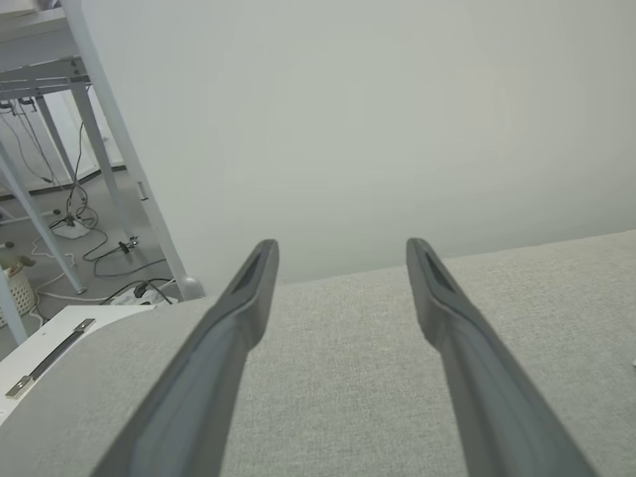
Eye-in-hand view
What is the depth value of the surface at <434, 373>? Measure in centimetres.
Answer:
25.2 cm
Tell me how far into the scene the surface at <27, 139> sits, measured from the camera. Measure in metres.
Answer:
1.946 m
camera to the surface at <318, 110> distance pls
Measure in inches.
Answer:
19.9 in
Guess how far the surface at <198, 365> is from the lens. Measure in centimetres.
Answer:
6.6 cm
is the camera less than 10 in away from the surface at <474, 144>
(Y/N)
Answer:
N
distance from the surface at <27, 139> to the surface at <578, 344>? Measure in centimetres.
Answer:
270.5 cm
